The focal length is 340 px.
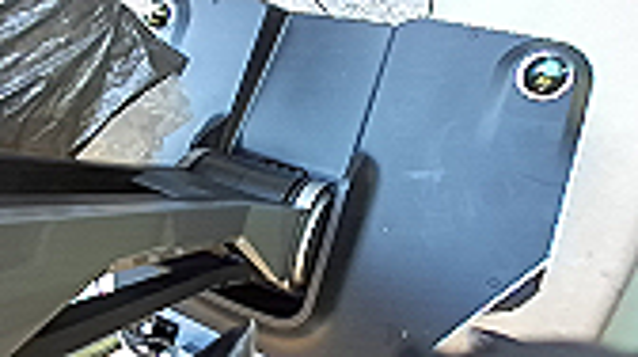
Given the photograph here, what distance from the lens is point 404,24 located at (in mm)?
429

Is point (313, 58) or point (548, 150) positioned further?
point (313, 58)

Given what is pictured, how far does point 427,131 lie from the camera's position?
1.311 feet

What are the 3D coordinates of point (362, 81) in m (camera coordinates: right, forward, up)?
(0.057, 0.437, 0.123)

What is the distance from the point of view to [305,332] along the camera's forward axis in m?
0.393

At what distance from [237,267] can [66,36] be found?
0.214m

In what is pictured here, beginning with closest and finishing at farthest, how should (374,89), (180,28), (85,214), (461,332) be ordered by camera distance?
(85,214) → (461,332) → (374,89) → (180,28)

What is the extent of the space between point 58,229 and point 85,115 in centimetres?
12.7

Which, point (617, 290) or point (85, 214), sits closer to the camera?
point (85, 214)

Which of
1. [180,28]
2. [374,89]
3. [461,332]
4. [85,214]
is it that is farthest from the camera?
[180,28]

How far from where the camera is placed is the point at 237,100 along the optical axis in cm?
49.3

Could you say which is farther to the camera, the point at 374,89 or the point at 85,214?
the point at 374,89

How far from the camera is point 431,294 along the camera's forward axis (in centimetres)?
37.2

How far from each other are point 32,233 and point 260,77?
1.313ft

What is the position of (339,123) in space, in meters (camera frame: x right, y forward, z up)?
(0.028, 0.439, 0.070)

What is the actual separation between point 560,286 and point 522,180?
35.2 cm

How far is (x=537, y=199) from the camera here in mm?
360

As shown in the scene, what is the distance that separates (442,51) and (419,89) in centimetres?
5.2

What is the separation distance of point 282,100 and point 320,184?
0.533ft

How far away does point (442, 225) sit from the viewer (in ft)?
1.243

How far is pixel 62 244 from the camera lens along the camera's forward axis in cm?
15.8

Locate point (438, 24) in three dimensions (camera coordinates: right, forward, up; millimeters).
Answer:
(146, 414, 186)

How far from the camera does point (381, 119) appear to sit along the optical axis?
41.7cm
